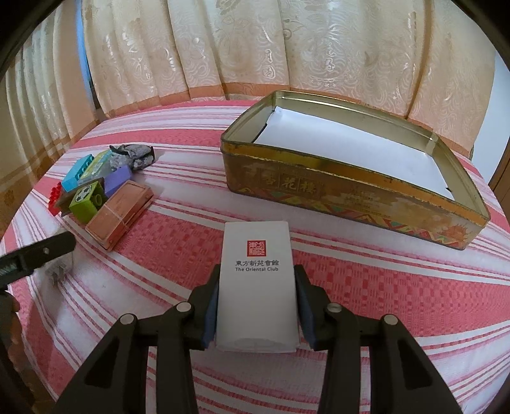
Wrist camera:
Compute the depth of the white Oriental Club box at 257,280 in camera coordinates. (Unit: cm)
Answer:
10.0
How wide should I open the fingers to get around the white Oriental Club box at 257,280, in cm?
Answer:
4.0
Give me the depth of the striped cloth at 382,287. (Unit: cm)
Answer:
11.7
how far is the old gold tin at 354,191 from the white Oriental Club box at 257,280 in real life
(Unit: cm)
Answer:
9.7
